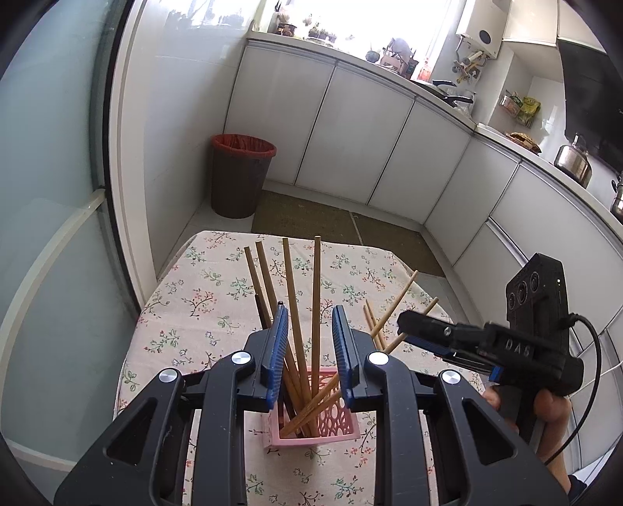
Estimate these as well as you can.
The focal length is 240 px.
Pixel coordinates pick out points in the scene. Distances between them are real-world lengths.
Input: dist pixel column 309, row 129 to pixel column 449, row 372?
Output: approx. 110.4 cm
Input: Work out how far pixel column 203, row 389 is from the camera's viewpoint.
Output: approx. 6.6 cm
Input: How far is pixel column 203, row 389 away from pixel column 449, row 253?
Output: approx. 128.6 cm
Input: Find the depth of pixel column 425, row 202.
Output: approx. 125.4 cm
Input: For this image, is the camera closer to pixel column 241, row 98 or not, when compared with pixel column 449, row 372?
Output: no
